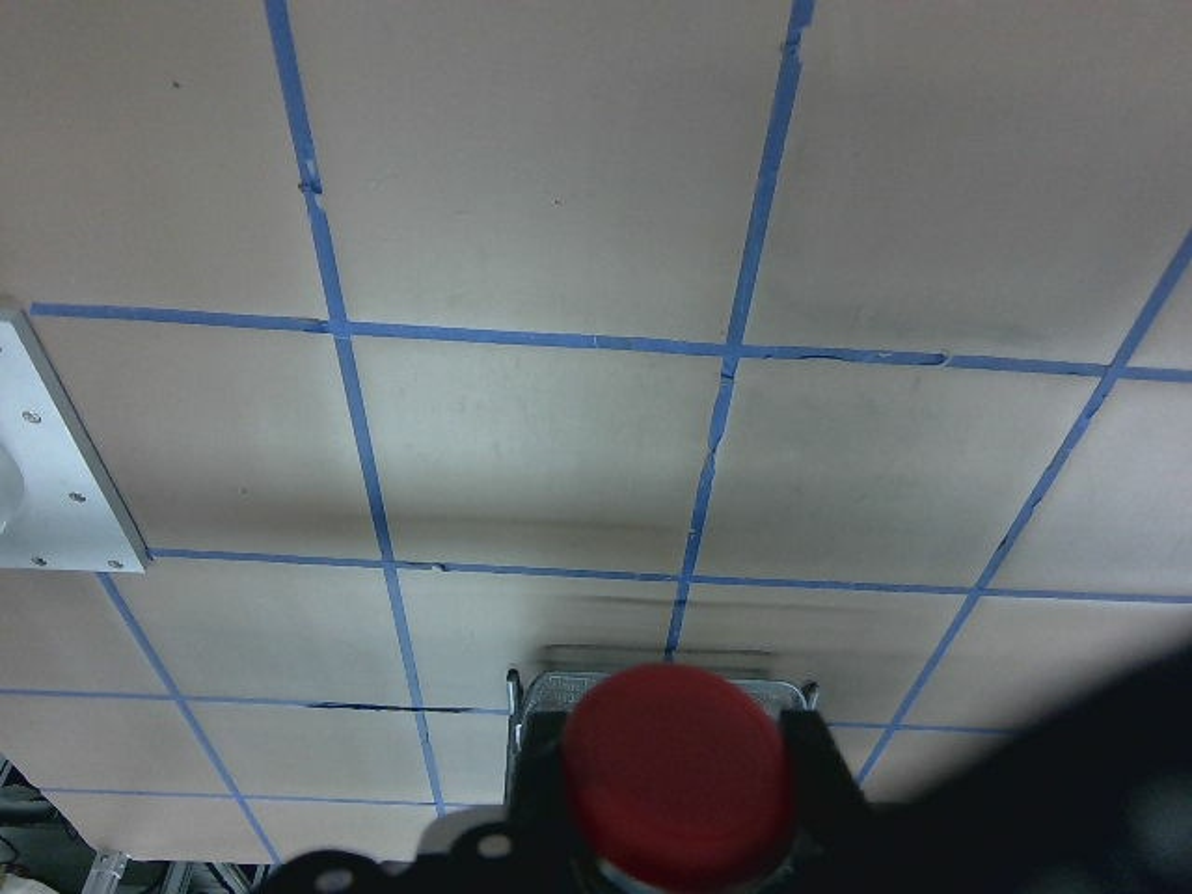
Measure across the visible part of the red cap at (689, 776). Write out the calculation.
Real span ≈ 3.3 cm
Endpoints: (566, 784), (789, 771)
Span in pixels = √((789 − 566)² + (784 − 771)²) = 223 px
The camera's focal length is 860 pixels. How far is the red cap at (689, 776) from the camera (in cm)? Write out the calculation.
Distance from the camera = focal length × real span / span in pixels = 860 × 3.3 / 223 = 12.7 cm
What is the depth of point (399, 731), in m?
0.90
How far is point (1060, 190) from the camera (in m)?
0.45
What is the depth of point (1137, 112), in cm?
41.7
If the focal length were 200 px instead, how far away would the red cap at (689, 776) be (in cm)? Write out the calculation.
Distance from the camera = focal length × real span / span in pixels = 200 × 3.3 / 223 = 3.0 cm
